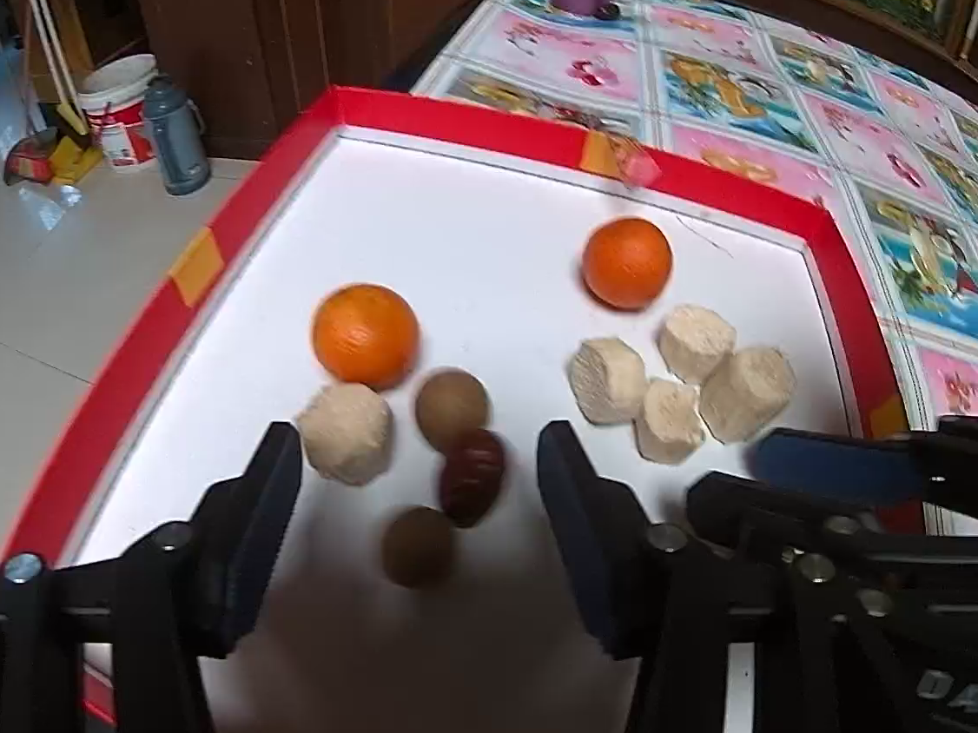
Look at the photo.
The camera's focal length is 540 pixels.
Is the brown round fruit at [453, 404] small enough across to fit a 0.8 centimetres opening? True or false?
False.

